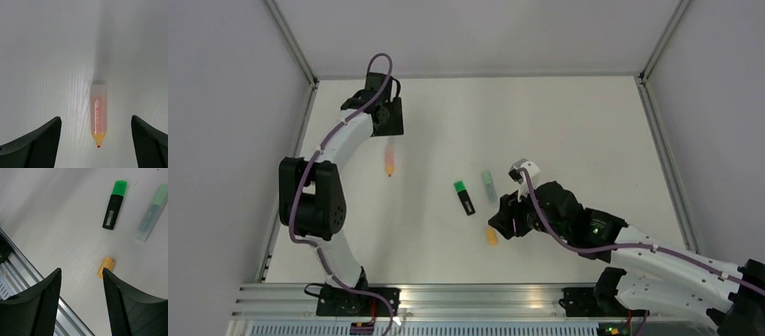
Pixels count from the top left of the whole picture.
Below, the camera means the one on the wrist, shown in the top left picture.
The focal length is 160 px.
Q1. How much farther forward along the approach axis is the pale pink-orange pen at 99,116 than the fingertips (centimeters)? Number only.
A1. 5.5

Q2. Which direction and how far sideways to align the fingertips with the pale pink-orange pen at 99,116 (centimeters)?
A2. 0.5 right

